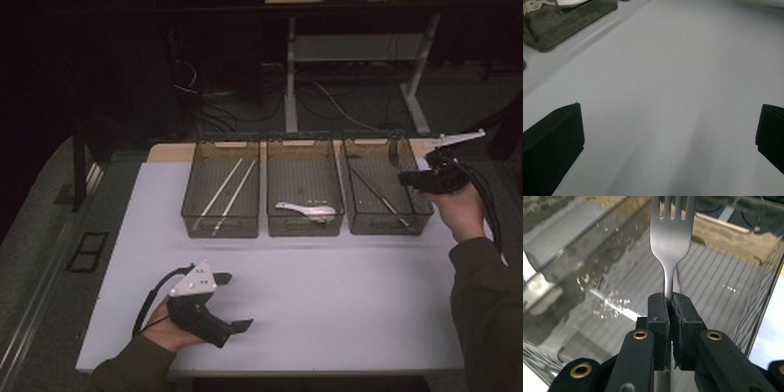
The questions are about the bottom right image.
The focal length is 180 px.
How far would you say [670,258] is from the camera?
0.09 metres

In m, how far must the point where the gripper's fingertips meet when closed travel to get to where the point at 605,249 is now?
0.11

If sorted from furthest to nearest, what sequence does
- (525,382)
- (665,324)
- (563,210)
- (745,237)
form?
(563,210) → (745,237) → (525,382) → (665,324)

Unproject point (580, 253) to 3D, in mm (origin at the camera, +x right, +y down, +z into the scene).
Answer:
(-76, -42, 183)

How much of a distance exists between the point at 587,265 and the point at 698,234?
0.17 metres

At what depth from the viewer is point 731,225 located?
24.3cm

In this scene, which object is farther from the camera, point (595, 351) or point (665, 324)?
point (595, 351)

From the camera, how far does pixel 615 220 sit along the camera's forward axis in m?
0.21

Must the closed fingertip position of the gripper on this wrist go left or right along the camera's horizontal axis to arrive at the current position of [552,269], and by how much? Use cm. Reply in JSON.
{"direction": "left", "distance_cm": 10.1}

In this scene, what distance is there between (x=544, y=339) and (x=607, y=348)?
7.4 cm

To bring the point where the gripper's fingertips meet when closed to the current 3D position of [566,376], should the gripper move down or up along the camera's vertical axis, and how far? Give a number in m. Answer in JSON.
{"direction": "down", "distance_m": 0.018}

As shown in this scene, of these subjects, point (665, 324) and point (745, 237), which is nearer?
point (665, 324)

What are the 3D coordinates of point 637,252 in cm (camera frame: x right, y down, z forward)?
(-2.2, -5.6, 24.2)

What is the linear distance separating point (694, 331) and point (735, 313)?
162 millimetres

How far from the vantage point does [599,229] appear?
192 mm

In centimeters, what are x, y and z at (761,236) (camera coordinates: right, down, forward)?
(14.1, -7.5, 23.3)

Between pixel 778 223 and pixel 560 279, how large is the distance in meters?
0.26

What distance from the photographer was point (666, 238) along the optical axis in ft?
0.28

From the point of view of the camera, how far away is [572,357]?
18.8cm

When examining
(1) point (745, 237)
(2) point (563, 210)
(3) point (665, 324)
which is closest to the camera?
(3) point (665, 324)

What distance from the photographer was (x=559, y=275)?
17.3 centimetres

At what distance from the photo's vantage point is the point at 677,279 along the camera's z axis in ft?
0.77

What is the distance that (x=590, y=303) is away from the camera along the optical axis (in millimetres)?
216

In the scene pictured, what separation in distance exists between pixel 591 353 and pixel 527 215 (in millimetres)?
288

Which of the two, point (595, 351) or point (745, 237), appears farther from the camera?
point (745, 237)

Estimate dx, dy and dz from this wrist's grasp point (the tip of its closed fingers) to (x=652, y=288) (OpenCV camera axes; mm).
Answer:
(-8, -14, 119)

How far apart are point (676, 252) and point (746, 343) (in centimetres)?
8.7
